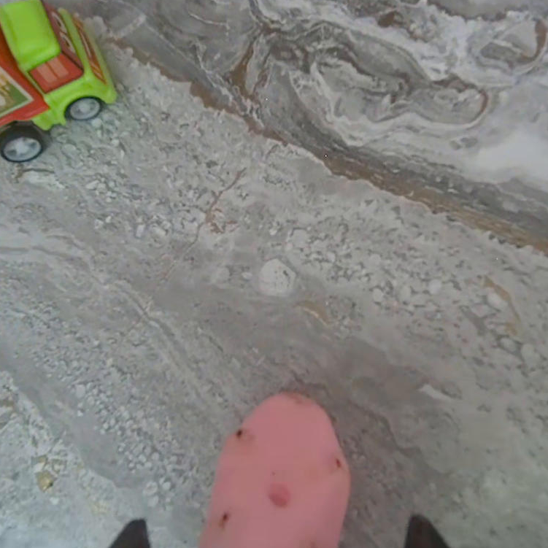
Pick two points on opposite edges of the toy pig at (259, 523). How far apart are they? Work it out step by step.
Real size ~ 2.8 cm
Endpoints: (209, 512), (338, 542)
Apparent size = sqrt((338 - 209)**2 + (542 - 512)**2) = 132 px
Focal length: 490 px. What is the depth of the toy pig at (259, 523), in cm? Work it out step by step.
Depth = focal length * real size / apparent size = 490 * 2.8 / 132 = 10.4 cm
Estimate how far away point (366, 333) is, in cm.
13.9
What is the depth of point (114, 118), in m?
0.16
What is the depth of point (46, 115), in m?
0.15
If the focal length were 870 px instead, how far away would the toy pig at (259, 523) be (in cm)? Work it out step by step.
Depth = focal length * real size / apparent size = 870 * 2.8 / 132 = 18.5 cm
